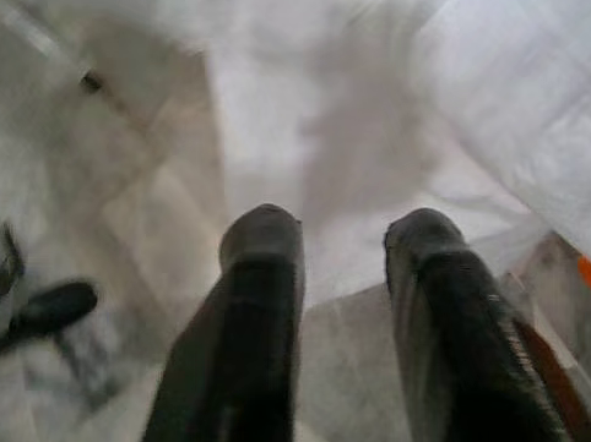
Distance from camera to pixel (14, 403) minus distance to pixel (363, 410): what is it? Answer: I'd say -0.116 m.
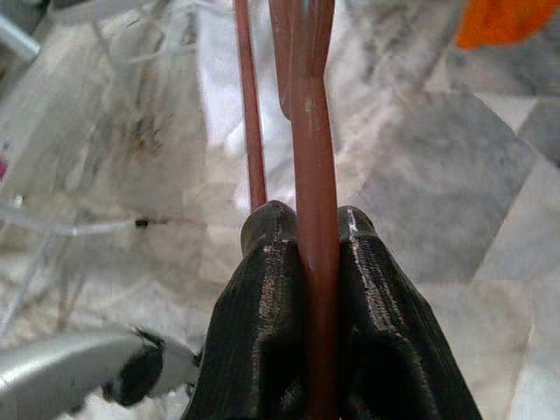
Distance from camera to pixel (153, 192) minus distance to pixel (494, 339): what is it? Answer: I'd say 0.385 m.
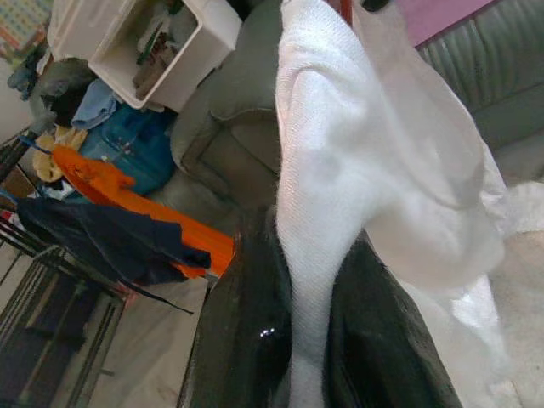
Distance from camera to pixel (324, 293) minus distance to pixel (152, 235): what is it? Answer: I'd say -0.551 m.
